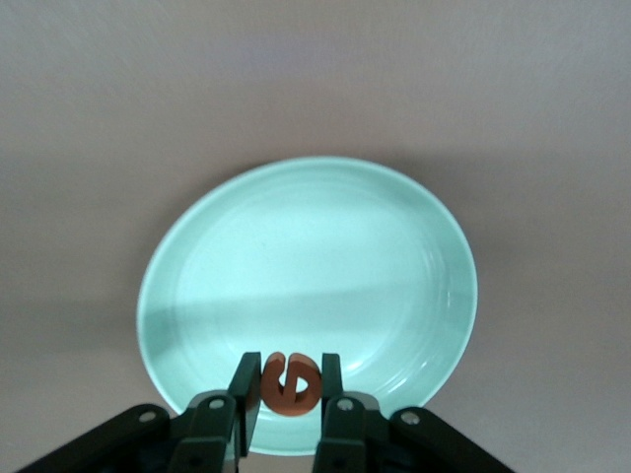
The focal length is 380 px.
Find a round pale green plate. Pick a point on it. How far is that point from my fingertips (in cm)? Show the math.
Where the fingertips would meet: at (292, 376), depth ≈ 16.4 cm
Round pale green plate: at (312, 256), depth ≈ 22.7 cm
Ahead = object depth - fingertip depth = 22.7 - 16.4 = 6.3 cm
Right of the fingertips ≈ 0.7 cm
Down from the fingertips ≈ -4.9 cm
Distance = √(ahead² + right² + down²) = √(6.3² + 0.7² + (-4.9)²) = 8.0 cm
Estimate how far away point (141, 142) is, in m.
0.20
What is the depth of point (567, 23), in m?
0.21
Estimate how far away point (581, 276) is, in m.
0.27
